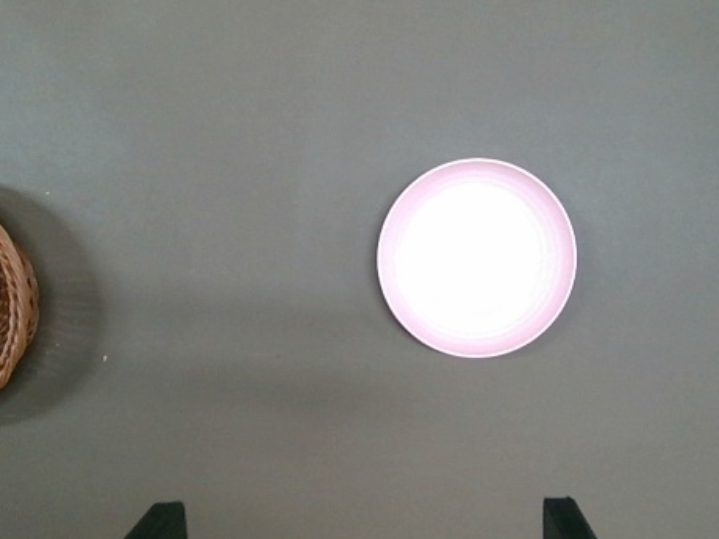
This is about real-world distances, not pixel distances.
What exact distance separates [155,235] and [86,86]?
16.4 cm

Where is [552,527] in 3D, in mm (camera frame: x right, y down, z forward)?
(45, 60, 135)

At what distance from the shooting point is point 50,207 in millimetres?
647

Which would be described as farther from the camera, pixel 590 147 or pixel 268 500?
pixel 268 500

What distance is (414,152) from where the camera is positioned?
2.018 ft

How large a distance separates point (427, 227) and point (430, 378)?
0.16 m

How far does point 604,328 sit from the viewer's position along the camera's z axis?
0.61 meters

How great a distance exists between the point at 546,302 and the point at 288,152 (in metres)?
0.30

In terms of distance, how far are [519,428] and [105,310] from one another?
1.477ft

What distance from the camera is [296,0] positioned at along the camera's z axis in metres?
0.62

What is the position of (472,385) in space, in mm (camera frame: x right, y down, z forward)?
(119, 121, 621)

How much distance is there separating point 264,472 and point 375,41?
460 millimetres

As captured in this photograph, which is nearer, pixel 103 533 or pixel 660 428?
pixel 660 428

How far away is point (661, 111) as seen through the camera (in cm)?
59.4

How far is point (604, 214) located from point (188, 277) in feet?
1.42

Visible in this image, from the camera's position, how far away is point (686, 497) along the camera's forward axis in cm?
60.8

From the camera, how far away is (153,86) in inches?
24.92

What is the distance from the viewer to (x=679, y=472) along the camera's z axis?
608 millimetres

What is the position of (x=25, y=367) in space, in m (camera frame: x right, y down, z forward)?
(-0.350, 0.104, 0.658)

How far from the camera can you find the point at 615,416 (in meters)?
0.61

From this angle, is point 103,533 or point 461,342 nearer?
point 461,342
